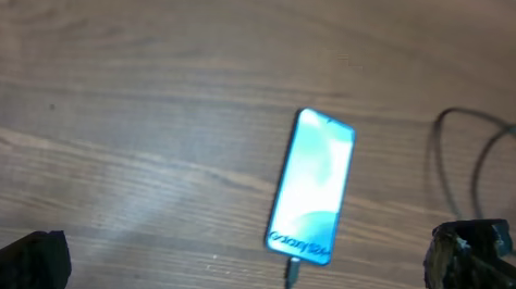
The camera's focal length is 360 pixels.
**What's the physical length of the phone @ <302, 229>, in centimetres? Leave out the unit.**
15.6

